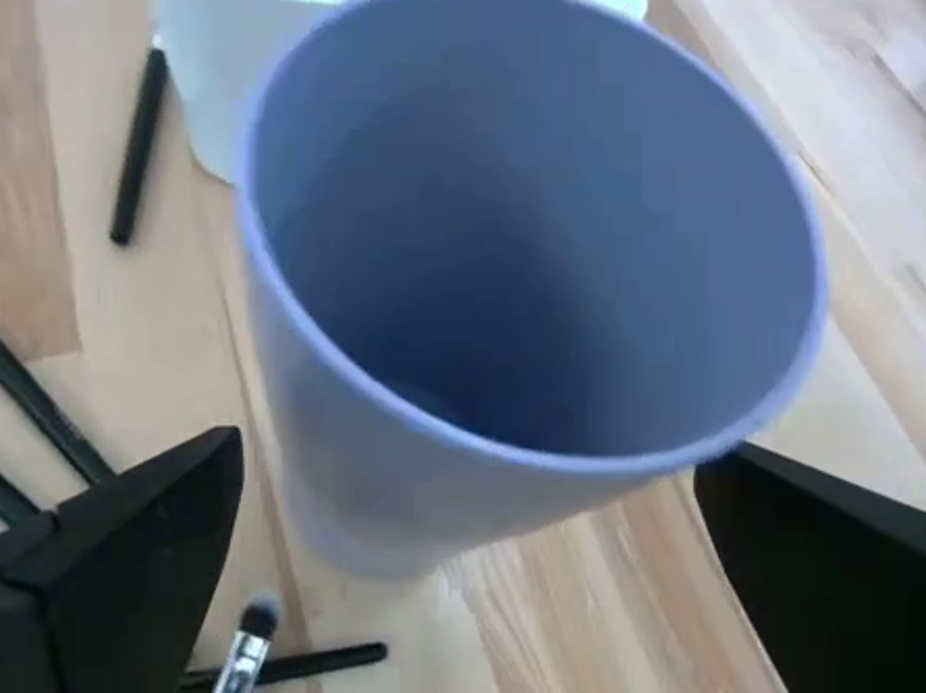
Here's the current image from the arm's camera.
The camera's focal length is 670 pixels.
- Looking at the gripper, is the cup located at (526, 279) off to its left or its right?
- right
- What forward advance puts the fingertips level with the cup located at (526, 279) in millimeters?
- ~37 mm
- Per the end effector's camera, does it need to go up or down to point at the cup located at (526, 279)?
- up
